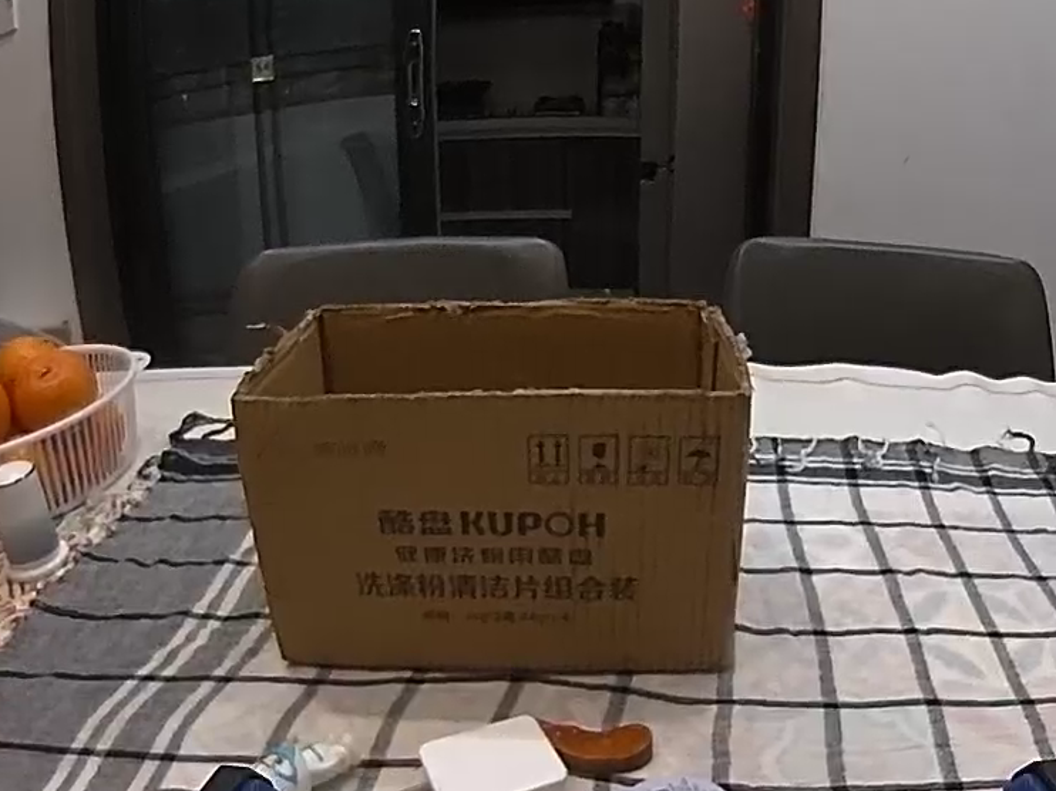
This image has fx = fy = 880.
Question: Which way across the photo must the open cardboard box located at (498,497) be dragged so that it reaches the small figurine? Answer right or left.
Answer: left

Question: Which side of the image would the white charger plug move toward on its way to the small figurine, the left or the right?
Answer: left

Question: In this photo, which way must the white charger plug travel vertically to reach the open cardboard box located at (498,497): up or down?
Answer: up

Question: Looking at the gripper camera image, is the open cardboard box located at (498,497) narrower than 10 centimeters?
Answer: no

Question: On the screen, which way vertically is the open cardboard box located at (498,497) from the small figurine? Up or down?
Answer: up

